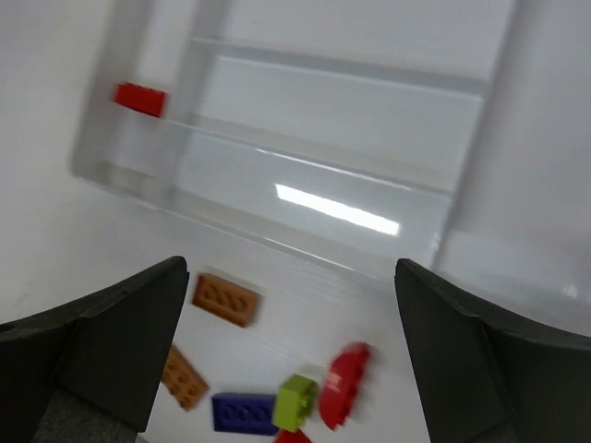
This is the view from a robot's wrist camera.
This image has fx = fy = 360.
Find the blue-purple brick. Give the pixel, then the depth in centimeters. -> (245, 413), 32.3 cm
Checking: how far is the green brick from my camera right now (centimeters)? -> 28.6 cm
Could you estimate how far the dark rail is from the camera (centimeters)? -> I can't spot any dark rail.
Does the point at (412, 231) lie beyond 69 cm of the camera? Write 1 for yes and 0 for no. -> 0
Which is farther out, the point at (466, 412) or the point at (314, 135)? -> The point at (314, 135)
